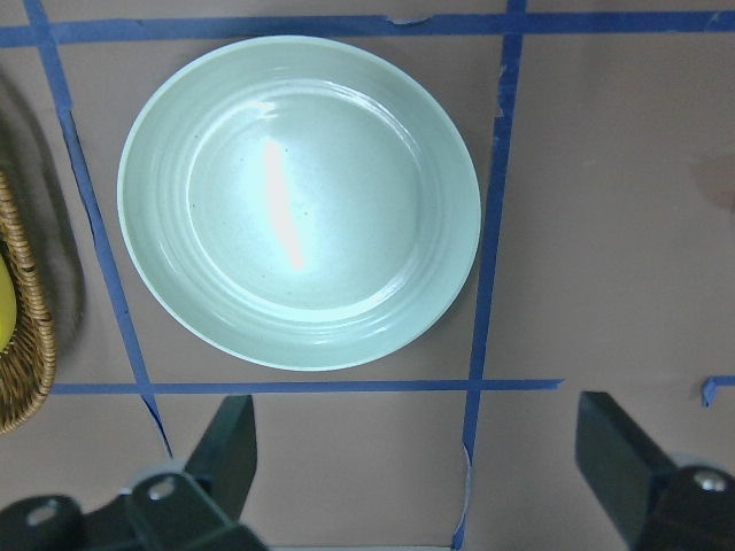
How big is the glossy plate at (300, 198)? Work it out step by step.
True span: about 19.2 cm
Edges: (118, 203), (479, 203)
Apparent span = 479 - 118 = 361 px
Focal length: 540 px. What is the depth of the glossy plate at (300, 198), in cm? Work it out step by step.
Depth = focal length * true span / apparent span = 540 * 19.2 / 361 = 28.7 cm
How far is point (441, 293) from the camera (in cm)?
31.9
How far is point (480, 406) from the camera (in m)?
0.39
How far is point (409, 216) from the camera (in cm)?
31.0
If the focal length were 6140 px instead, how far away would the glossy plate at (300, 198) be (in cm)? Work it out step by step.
Depth = focal length * true span / apparent span = 6140 * 19.2 / 361 = 326.6 cm
